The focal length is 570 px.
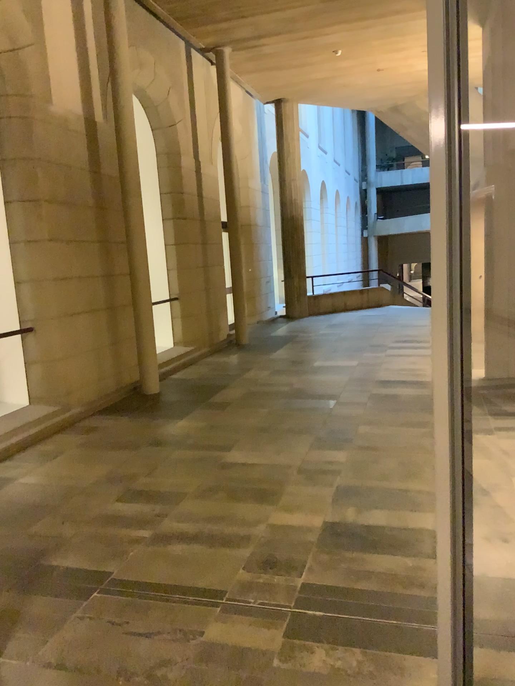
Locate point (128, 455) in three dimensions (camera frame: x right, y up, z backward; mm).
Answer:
(-982, -925, -4395)

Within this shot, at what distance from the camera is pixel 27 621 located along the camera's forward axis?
2410 millimetres

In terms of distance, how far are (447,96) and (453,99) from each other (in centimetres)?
1

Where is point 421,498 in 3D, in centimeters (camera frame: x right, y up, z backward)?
(96, -95, -332)

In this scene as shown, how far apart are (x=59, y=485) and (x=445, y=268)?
3311 millimetres

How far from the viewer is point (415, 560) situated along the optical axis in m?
2.71

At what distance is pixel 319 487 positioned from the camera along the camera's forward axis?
360 cm

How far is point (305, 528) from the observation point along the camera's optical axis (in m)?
3.09

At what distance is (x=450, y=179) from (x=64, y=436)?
14.2 feet

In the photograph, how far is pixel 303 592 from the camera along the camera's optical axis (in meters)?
2.51

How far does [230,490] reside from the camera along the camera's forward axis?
365cm

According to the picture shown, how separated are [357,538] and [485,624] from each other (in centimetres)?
78

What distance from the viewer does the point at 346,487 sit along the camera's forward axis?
11.7 ft

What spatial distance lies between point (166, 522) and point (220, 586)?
2.49 feet

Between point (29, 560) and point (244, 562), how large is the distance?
1.11 meters

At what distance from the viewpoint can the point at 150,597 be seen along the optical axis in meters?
2.54

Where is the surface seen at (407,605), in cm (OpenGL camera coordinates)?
(63, -113, -238)

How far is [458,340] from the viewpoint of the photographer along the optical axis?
1.48 metres
